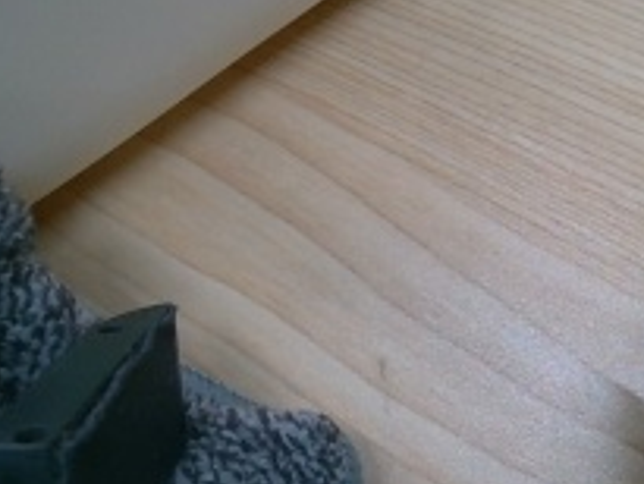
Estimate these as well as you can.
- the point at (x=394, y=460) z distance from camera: 4.1 in
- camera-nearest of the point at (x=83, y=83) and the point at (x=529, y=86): The point at (x=83, y=83)
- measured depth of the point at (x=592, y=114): 5.5 in
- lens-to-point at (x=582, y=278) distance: 4.6 in
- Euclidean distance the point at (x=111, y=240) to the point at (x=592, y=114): 3.9 in
